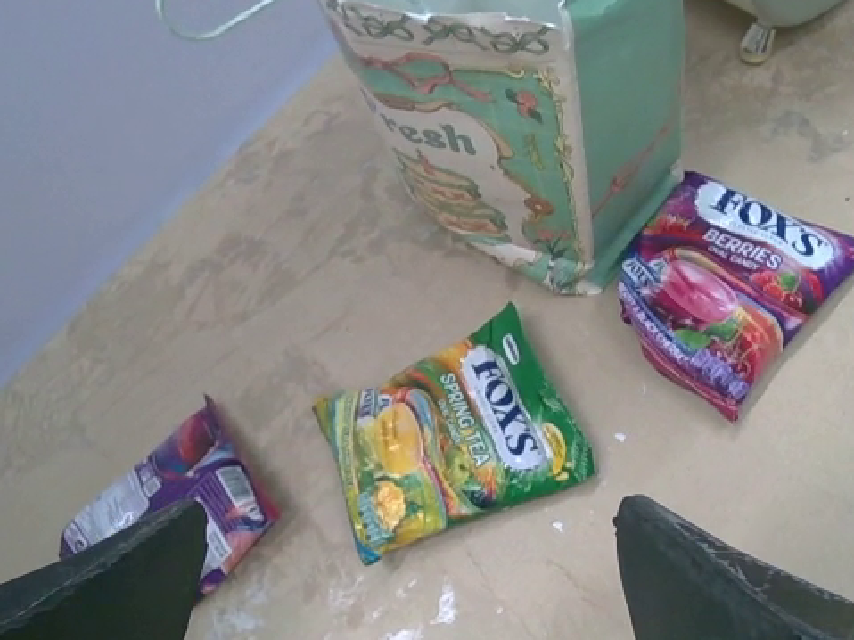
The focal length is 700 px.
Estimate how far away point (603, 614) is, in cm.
41.3
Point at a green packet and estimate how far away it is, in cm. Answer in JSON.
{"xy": [468, 434], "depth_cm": 45.2}
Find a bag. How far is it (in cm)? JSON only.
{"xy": [519, 86], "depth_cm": 33.2}
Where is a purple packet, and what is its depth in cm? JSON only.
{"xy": [195, 466], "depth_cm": 49.1}
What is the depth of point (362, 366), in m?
0.53
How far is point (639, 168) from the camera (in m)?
0.43
